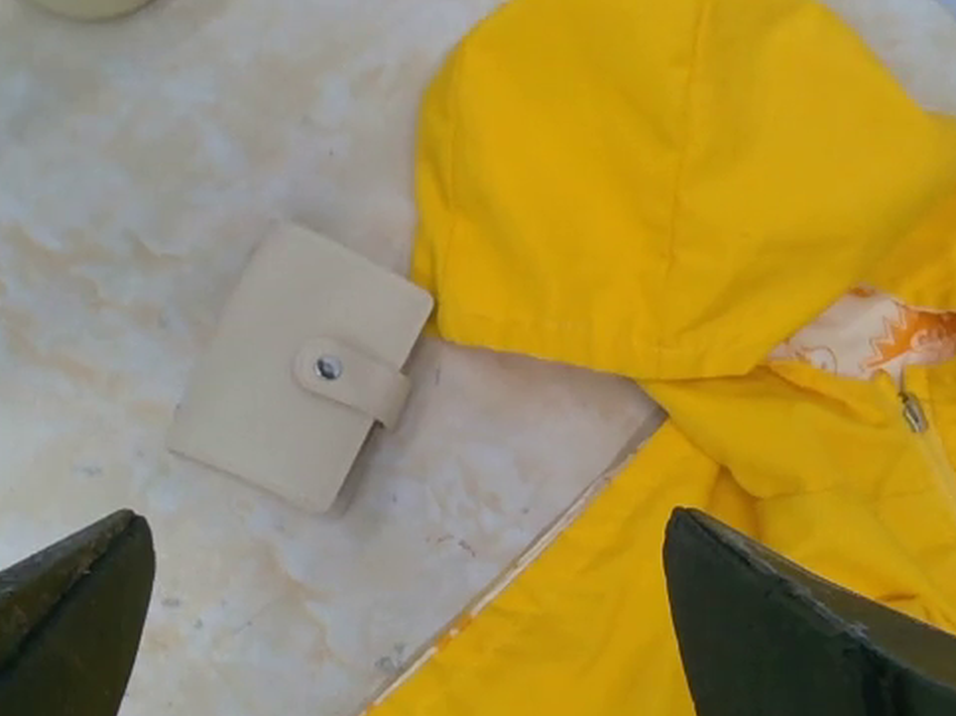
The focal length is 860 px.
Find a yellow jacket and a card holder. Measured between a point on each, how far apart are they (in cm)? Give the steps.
Yellow jacket: at (691, 177), depth ~ 32.7 cm
Card holder: at (298, 381), depth ~ 32.7 cm
Difference in the image plane ~ 16.9 cm
Depth difference = 32.7 - 32.7 = 0.0 cm
Total distance = sqrt(difference in the image plane**2 + depth difference**2) = sqrt(16.9**2 + 0.0**2) = 16.9 cm
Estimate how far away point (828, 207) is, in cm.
33.0
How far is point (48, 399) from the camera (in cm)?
33.9
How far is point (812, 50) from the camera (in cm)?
32.7
